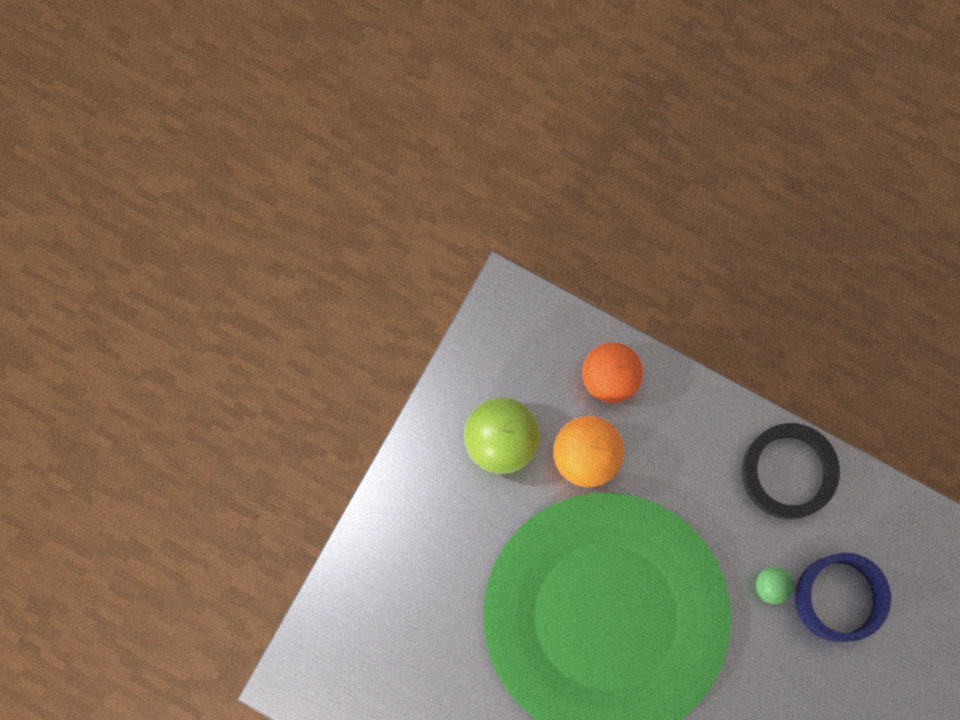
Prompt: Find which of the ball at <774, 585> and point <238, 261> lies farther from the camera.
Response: point <238, 261>

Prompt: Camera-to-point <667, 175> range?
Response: 272 cm

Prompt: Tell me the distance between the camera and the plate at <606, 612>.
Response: 186 cm

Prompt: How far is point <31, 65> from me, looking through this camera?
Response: 274 cm

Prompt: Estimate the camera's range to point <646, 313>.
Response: 268 cm

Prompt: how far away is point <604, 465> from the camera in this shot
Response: 182 cm

